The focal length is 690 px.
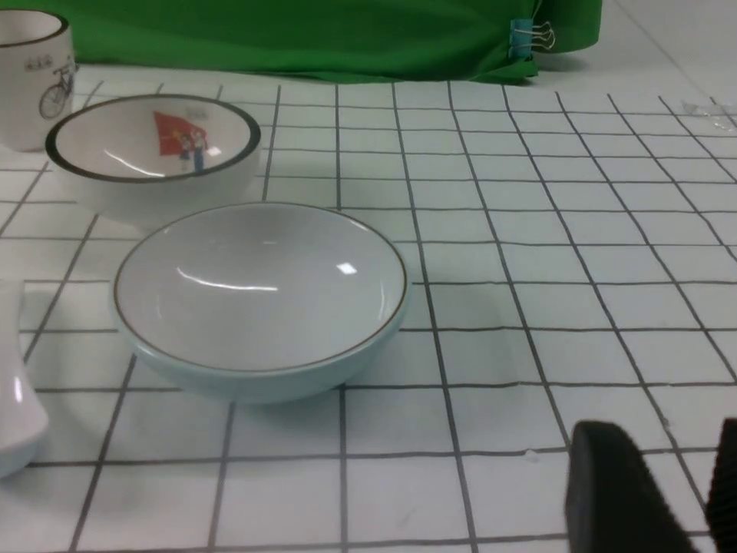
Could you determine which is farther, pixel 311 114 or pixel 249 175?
pixel 311 114

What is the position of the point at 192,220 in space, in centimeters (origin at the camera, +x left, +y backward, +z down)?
(8.7, -35.5, -2.8)

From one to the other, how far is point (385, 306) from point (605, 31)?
0.619 meters

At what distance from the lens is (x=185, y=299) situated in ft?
1.179

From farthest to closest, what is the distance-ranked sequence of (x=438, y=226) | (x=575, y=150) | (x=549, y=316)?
(x=575, y=150)
(x=438, y=226)
(x=549, y=316)

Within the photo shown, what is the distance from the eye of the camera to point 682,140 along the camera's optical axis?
0.567 meters

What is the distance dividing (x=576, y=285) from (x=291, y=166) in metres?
0.220

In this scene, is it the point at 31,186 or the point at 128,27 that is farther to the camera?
the point at 128,27

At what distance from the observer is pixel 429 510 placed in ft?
0.893

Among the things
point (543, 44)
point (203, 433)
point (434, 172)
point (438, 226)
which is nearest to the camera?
point (203, 433)

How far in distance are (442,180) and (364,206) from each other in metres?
0.069

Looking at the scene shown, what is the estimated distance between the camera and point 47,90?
47.0cm

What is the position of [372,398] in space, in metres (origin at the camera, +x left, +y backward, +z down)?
(-0.002, -0.320, 0.056)

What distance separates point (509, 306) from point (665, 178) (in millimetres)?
217

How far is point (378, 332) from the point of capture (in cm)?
28.3

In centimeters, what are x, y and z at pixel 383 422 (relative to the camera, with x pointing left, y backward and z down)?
(-0.7, -30.8, 6.5)

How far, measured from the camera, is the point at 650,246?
0.436m

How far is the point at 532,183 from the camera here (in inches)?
19.58

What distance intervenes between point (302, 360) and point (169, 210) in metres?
0.114

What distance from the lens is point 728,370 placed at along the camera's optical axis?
34.4cm

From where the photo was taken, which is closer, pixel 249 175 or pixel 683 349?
pixel 683 349

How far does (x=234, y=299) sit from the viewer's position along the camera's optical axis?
373 millimetres

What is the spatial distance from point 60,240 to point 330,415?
8.05 inches
